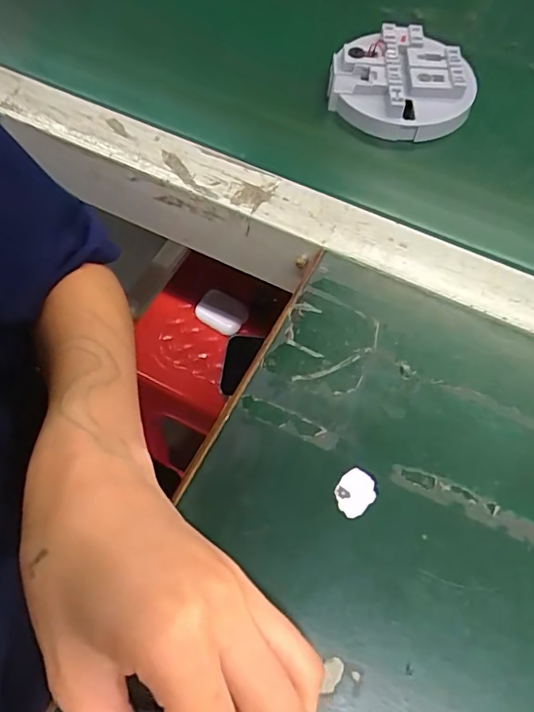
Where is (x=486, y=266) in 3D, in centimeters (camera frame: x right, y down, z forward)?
(12.9, -5.3, 30.0)

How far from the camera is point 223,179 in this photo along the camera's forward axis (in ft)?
1.058

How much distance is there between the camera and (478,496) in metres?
0.238

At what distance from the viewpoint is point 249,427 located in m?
0.249

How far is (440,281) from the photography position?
0.291m

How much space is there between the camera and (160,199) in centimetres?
33.9

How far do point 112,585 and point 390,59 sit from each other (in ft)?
1.236

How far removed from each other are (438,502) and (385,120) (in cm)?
25.3

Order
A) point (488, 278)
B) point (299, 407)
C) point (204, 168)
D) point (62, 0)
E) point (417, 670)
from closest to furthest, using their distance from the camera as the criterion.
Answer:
point (417, 670), point (299, 407), point (488, 278), point (204, 168), point (62, 0)

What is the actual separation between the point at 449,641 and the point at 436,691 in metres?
0.019

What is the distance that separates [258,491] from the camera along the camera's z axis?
9.35 inches

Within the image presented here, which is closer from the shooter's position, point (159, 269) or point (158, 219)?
point (158, 219)

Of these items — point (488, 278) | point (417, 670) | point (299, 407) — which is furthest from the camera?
point (488, 278)

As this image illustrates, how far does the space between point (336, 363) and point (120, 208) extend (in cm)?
20.5

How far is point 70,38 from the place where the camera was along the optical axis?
2.928 feet

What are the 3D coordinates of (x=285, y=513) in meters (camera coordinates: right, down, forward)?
(0.009, 0.072, 0.234)

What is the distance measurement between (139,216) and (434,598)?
298 millimetres

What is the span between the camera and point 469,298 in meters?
0.287

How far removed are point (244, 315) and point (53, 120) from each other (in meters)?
0.288

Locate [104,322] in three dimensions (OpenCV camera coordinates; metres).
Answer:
(-0.091, -0.019, 0.287)

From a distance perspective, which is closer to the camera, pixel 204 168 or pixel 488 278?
pixel 488 278

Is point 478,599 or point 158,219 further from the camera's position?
point 158,219

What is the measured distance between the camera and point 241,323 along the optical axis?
0.588m
